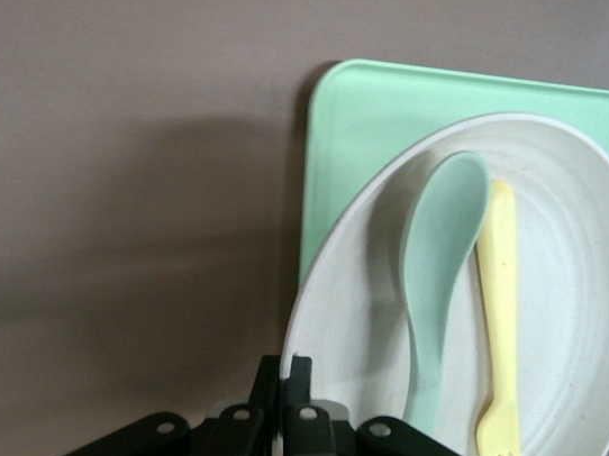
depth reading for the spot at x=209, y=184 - 273 millimeters
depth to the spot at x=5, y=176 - 226 millimeters
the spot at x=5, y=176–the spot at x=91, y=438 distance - 173 millimeters
